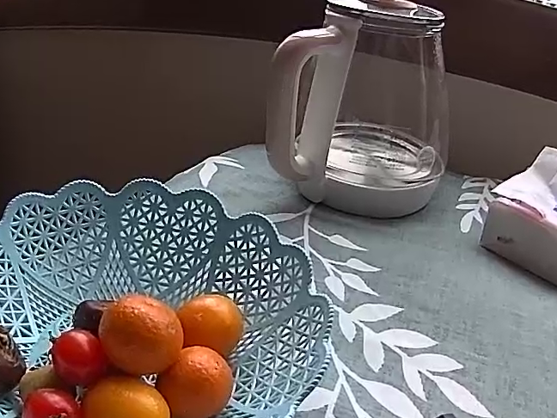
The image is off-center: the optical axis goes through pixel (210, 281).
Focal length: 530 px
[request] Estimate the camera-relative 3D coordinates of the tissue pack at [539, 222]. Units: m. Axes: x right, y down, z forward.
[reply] (0.274, -0.041, 0.376)
